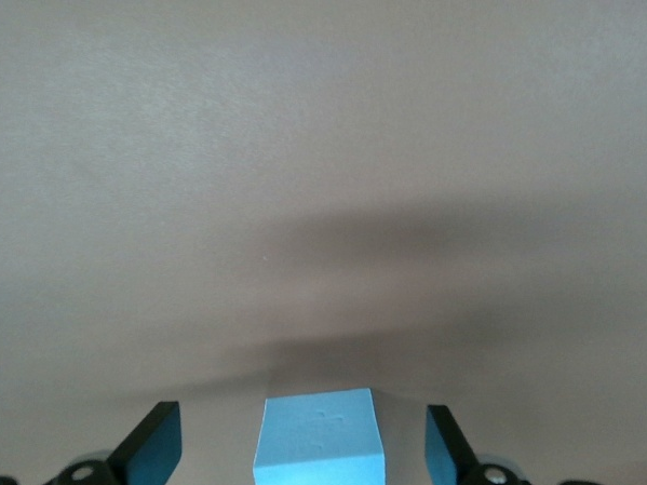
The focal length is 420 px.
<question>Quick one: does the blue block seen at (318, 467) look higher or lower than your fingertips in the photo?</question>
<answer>lower</answer>
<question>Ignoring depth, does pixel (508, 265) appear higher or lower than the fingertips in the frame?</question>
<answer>higher</answer>
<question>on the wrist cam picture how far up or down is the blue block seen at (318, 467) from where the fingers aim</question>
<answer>3.7 centimetres down</answer>
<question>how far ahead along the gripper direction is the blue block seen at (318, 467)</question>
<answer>~2.1 centimetres</answer>
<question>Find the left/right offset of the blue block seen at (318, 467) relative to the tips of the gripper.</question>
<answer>0.4 centimetres to the right</answer>
